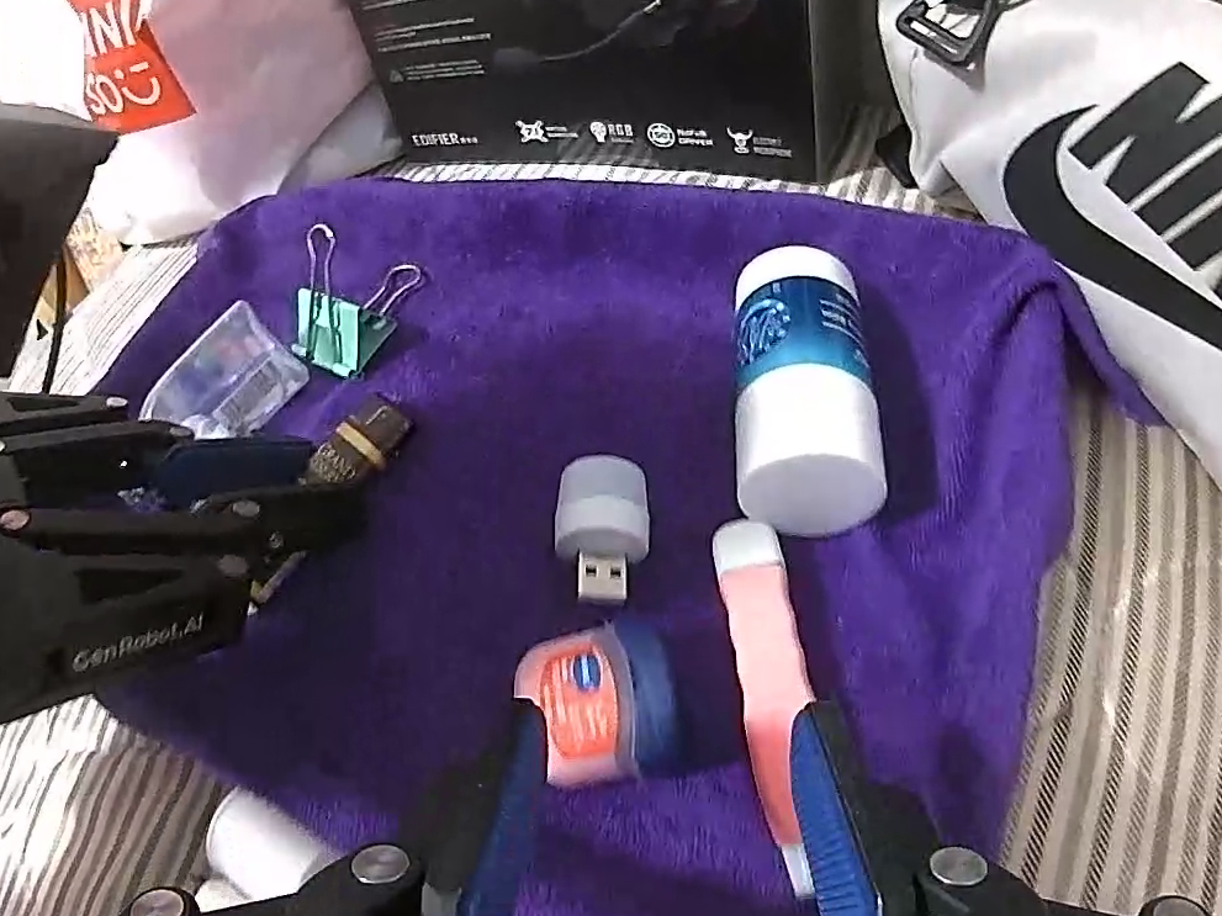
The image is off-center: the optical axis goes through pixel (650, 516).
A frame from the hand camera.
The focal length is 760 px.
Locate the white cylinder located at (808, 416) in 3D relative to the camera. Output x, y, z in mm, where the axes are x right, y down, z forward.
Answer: (32, -26, 170)
